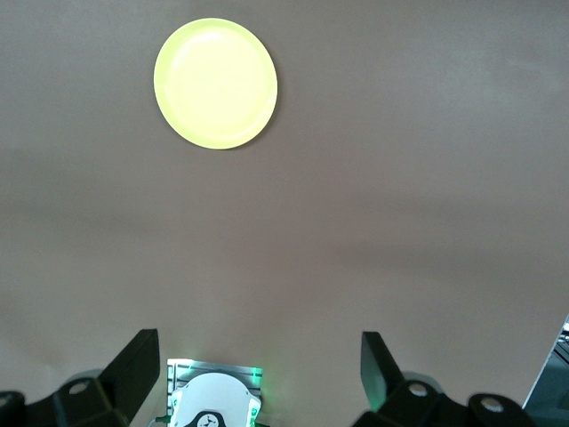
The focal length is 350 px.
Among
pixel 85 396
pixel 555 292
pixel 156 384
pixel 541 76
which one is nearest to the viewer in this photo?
pixel 85 396

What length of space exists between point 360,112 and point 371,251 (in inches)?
9.54

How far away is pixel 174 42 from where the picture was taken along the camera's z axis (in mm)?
500

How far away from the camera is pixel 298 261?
0.625 m

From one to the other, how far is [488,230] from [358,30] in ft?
1.329

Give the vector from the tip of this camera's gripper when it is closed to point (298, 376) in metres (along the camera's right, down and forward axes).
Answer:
(0.035, 0.276, 0.547)

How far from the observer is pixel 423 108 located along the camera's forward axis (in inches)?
21.28

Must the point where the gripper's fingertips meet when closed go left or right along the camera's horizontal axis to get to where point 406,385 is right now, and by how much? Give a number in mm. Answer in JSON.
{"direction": "right", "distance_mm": 49}

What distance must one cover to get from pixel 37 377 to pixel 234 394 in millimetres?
416

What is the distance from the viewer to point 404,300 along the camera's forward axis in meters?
0.651

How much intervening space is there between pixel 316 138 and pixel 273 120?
0.074 metres

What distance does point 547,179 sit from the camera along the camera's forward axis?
1.895ft

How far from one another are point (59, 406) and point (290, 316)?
1.933 ft

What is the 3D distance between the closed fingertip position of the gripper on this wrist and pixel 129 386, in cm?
6.2

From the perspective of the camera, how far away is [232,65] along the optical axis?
51.7 cm

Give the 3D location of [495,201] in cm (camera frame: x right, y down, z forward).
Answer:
(36.0, -2.3, 58.9)

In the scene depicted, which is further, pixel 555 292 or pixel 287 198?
pixel 555 292

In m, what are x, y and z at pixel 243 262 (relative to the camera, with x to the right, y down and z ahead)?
(-0.079, 0.087, 0.627)

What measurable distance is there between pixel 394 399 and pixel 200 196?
1.718ft

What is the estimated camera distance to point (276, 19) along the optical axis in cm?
50.1

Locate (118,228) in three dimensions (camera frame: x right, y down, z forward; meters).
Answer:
(-0.297, 0.023, 0.605)

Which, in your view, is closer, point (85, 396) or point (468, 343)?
point (85, 396)

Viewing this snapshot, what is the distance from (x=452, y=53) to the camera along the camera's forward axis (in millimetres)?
515

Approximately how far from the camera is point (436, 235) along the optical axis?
0.609 meters

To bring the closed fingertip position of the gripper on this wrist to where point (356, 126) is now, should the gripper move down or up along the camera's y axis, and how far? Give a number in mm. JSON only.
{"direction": "up", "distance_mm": 201}

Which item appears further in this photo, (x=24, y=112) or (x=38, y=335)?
(x=38, y=335)

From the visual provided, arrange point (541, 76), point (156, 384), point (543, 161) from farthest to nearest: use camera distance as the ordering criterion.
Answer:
point (156, 384)
point (543, 161)
point (541, 76)
